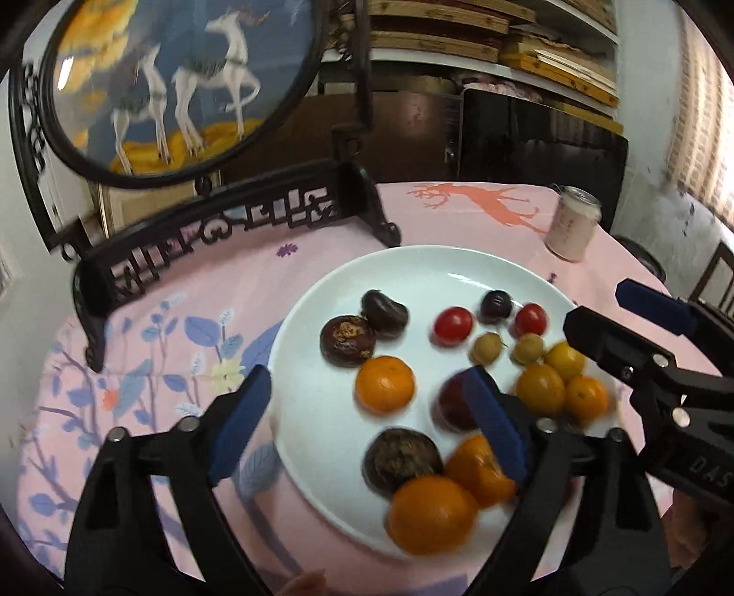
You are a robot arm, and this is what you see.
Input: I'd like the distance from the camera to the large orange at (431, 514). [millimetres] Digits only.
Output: 86
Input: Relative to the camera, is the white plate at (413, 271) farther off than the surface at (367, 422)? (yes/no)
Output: yes
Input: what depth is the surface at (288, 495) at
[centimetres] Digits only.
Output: 13.2
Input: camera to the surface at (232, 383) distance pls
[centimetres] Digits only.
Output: 18.8
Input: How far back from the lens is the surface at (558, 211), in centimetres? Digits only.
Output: 29.7
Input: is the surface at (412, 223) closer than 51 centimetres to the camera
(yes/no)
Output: yes
